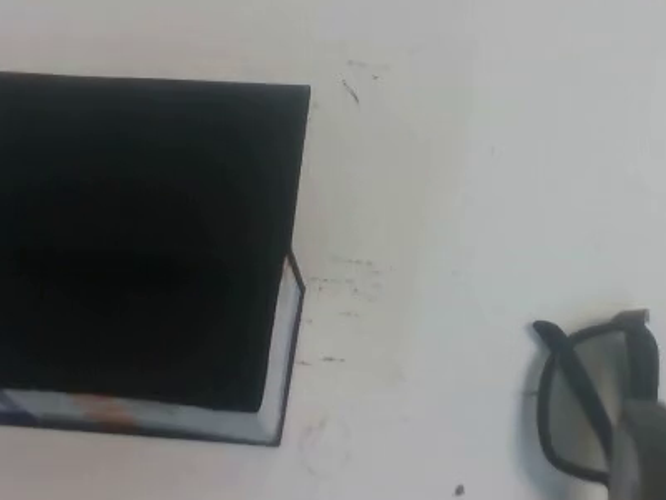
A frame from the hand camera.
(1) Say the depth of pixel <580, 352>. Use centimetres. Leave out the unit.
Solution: 37.9
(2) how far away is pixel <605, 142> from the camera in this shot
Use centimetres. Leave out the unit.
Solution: 42.3
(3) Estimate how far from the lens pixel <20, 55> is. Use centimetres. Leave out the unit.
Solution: 47.6
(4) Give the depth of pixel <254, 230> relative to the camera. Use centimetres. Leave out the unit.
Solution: 37.5
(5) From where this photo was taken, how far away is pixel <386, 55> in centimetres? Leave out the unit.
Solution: 45.6
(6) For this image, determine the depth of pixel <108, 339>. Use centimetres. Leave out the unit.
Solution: 35.9
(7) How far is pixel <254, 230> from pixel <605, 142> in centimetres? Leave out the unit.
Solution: 15.8
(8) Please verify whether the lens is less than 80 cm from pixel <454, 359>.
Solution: Yes.
